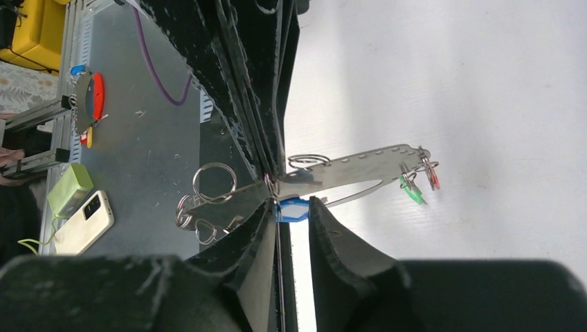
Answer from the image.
Q: what is distance of pixel (501, 43) to the camera
(Unit: inches) Reply in plain English.
A: 12.9 in, roughly.
Q: what is distance of pixel (435, 237) to the camera
(Unit: inches) Reply in plain English.
A: 12.7 in, roughly.
Q: what is distance of pixel (292, 206) to the camera
(Unit: inches) Reply in plain English.
A: 6.1 in, roughly.
